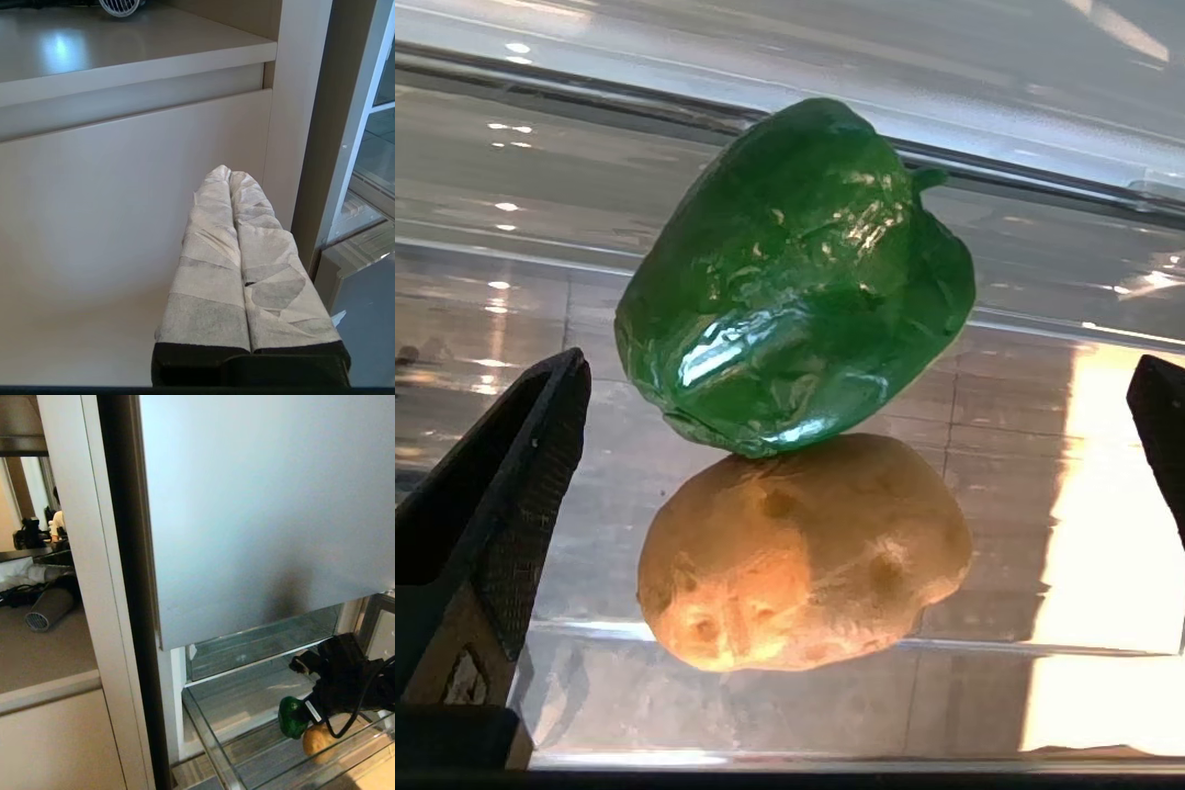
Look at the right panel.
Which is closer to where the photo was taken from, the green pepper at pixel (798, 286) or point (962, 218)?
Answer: The green pepper at pixel (798, 286)
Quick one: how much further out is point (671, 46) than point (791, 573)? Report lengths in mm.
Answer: 68 mm
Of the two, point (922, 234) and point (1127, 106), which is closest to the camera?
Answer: Point (922, 234)
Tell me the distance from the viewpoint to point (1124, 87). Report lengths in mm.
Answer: 268 mm
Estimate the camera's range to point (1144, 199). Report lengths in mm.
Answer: 273 mm
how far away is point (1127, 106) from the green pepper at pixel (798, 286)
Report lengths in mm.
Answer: 190 mm
